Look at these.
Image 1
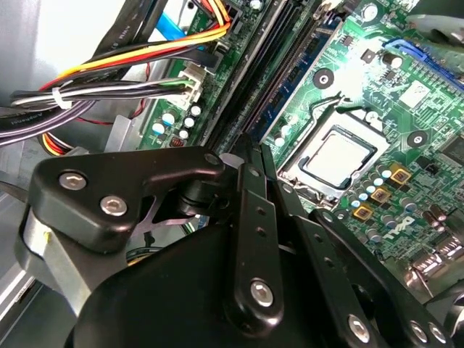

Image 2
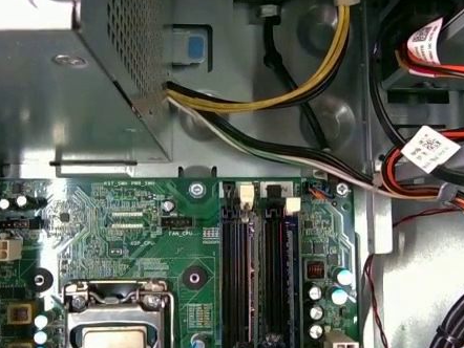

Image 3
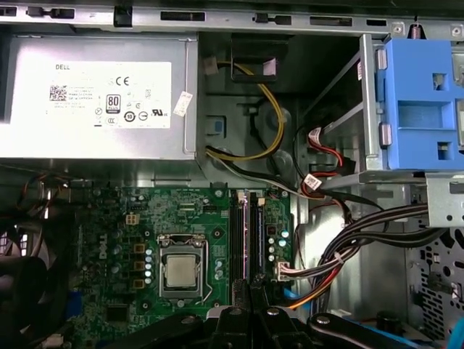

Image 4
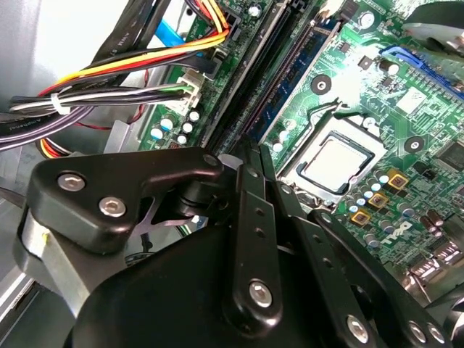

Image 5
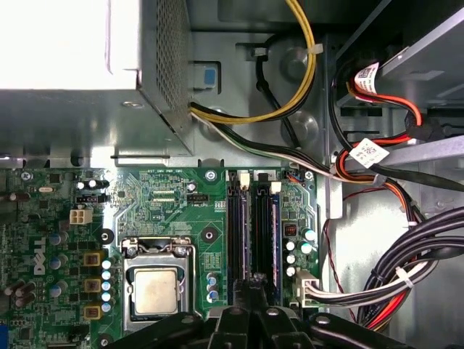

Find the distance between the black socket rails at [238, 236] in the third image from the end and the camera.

I'd estimate 12.0in.

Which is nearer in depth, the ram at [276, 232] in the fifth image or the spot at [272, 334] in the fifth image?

That's the spot at [272, 334] in the fifth image.

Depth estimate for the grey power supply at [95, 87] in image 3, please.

About 6.9in from the camera.

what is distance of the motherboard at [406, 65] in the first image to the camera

6.3in.

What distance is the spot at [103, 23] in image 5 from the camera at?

It's roughly 2.7in from the lens.

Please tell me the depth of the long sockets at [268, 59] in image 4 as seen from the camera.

About 6.2in.

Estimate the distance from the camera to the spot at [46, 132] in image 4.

Estimated at 5.3in.

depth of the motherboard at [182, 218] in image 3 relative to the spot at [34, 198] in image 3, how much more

2.9in behind.

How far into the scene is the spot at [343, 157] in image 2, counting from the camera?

Roughly 8.7in from the viewpoint.

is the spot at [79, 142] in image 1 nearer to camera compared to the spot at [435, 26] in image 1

no

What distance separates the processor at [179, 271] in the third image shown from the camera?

About 11.8in.

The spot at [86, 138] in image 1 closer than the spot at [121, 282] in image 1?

no

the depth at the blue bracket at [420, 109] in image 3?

Roughly 6.9in from the viewpoint.

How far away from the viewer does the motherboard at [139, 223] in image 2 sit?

It's about 8.0in away.

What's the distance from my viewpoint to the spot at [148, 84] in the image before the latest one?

Close to 6.9in.

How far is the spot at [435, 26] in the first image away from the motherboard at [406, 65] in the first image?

Close to 2.0in.

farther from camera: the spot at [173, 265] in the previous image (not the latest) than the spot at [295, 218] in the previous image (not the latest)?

no

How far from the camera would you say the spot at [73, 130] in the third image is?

The depth is 6.8in.

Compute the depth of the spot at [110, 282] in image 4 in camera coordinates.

Its depth is about 2.4in.

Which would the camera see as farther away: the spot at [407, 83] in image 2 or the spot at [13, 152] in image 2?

Farther: the spot at [407, 83] in image 2

